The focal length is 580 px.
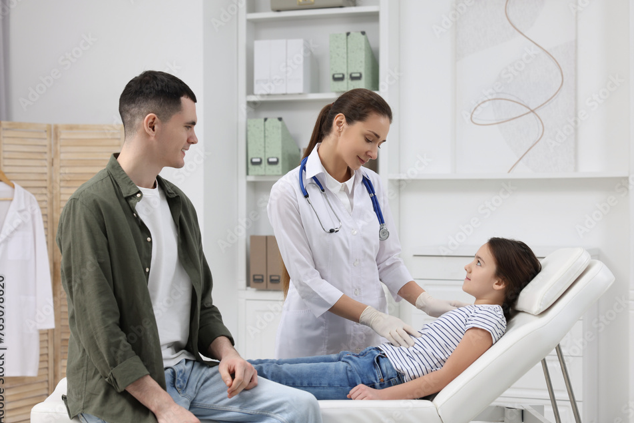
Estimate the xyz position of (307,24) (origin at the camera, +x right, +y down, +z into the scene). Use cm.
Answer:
(-6, -115, 357)

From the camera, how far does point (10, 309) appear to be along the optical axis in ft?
9.19

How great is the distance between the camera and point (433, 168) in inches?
133

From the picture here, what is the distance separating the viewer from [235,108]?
3427 mm

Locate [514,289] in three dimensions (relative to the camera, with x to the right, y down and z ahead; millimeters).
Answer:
(596, 235, 1758)

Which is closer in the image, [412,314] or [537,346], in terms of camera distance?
[537,346]

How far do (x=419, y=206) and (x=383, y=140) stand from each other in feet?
5.19

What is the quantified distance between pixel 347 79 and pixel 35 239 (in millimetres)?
1821

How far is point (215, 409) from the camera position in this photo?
1410 millimetres

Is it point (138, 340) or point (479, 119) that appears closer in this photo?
point (138, 340)

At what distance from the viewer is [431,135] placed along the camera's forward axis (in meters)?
3.37

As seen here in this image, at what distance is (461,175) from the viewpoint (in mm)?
3134

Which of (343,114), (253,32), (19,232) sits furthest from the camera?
(253,32)

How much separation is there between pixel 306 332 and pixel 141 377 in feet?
2.50

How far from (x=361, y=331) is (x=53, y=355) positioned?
1.84 metres

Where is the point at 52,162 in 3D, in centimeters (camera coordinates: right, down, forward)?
(-135, -25, 298)

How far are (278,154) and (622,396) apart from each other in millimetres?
2258

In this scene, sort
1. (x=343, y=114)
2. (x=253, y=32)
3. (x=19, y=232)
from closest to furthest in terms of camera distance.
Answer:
(x=343, y=114)
(x=19, y=232)
(x=253, y=32)

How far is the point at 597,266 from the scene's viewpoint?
5.19 ft

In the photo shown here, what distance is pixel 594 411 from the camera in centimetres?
306

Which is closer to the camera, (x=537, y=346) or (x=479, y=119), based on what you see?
(x=537, y=346)

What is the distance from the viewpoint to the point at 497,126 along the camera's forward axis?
10.7 ft

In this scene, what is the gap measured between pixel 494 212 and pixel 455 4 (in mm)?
1203
